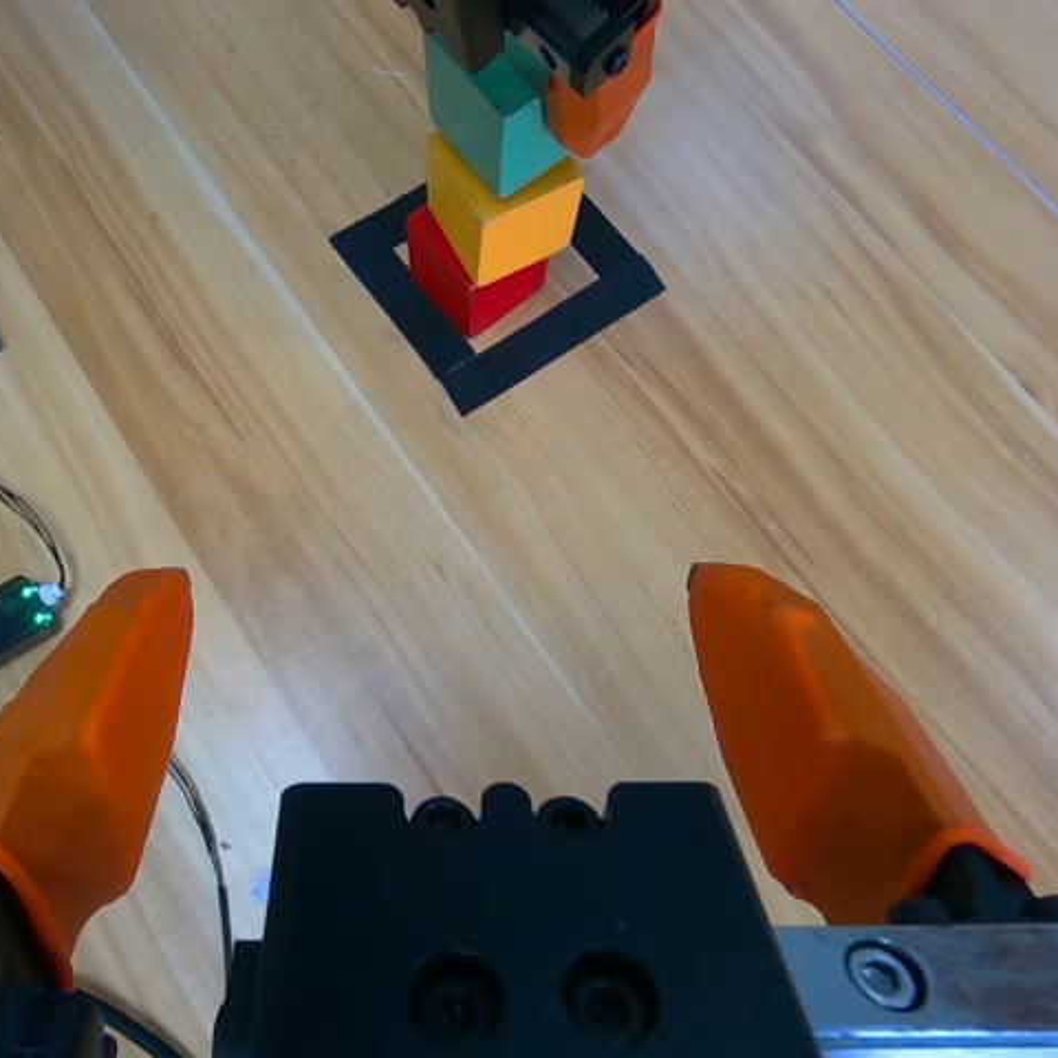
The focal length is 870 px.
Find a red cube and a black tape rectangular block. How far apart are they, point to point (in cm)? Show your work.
Red cube: pixel (466, 287), depth ≈ 32.3 cm
Black tape rectangular block: pixel (530, 351), depth ≈ 35.4 cm
Offset across the image ≈ 3.3 cm
Depth offset = 35.4 - 32.3 = 3.1 cm
Straight-line distance = sqrt(offset across the image^2 + depth offset^2) = sqrt(3.3^2 + 3.1^2) = 4.5 cm
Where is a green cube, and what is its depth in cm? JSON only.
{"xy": [497, 111], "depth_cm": 23.6}
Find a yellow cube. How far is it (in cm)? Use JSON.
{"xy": [505, 210], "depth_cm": 28.0}
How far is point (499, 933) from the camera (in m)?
0.070
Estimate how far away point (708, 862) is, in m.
0.076
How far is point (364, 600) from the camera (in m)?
0.332
